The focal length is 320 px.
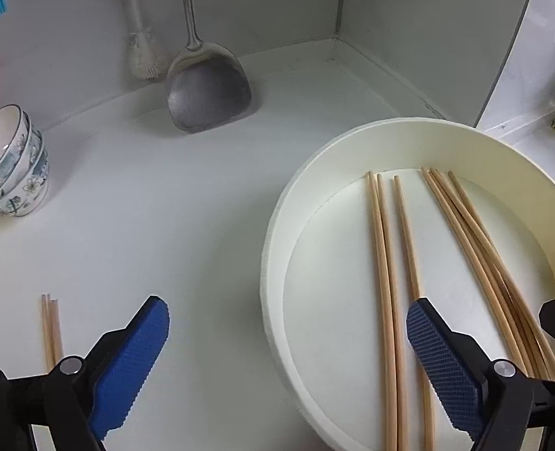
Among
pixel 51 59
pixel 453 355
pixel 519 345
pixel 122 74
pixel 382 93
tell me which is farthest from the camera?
pixel 382 93

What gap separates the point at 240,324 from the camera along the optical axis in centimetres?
24.7

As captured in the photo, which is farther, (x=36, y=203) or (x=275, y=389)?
(x=36, y=203)

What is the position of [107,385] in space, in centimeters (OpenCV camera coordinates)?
(-4.4, 4.2, 6.8)

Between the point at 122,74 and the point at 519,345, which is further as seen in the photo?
the point at 122,74

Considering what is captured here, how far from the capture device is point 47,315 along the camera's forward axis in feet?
0.79

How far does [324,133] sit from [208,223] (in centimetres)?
17.1

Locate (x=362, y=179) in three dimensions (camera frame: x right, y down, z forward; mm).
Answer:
(78, -42, 287)

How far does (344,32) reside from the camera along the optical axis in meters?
0.42

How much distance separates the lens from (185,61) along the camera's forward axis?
0.30 m

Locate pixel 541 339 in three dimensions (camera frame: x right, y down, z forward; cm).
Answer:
(20.9, 9.5, 18.2)

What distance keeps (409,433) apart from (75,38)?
0.49 meters

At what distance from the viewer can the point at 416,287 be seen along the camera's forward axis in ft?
0.75

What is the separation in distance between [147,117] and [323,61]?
0.27 meters

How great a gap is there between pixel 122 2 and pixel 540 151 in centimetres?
59.0

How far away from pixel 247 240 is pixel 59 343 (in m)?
0.20

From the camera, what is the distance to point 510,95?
0.27 metres

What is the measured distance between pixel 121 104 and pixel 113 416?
39.4 centimetres

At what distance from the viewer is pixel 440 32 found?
0.27m

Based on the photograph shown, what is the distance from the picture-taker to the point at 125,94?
0.36 metres

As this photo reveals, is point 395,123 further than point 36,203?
No

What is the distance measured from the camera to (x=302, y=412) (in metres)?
0.14

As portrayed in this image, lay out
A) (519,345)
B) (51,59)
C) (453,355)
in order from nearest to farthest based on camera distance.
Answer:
(453,355) < (519,345) < (51,59)
